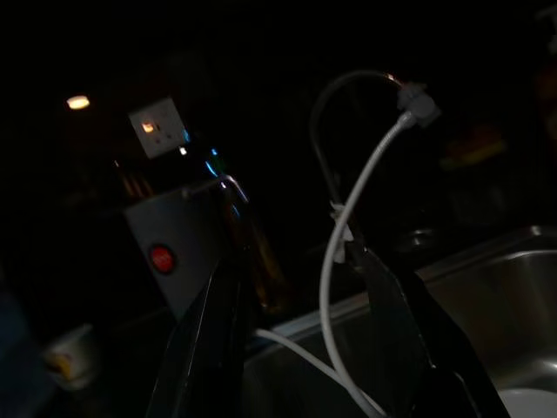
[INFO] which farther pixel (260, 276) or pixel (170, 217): pixel (260, 276)
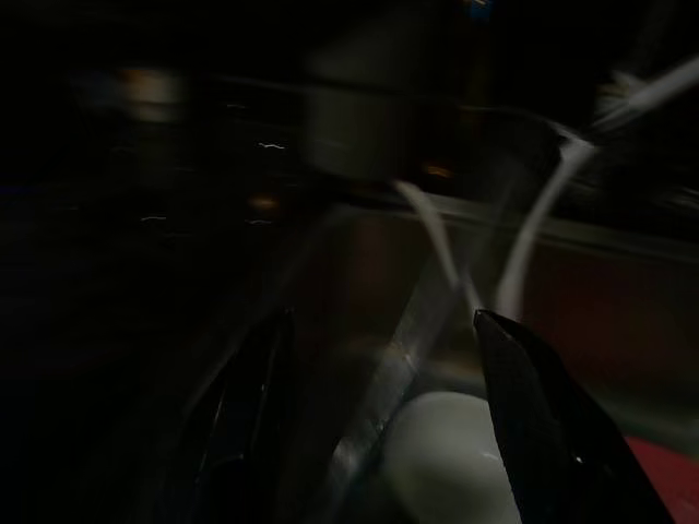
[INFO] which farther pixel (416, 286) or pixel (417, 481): pixel (416, 286)
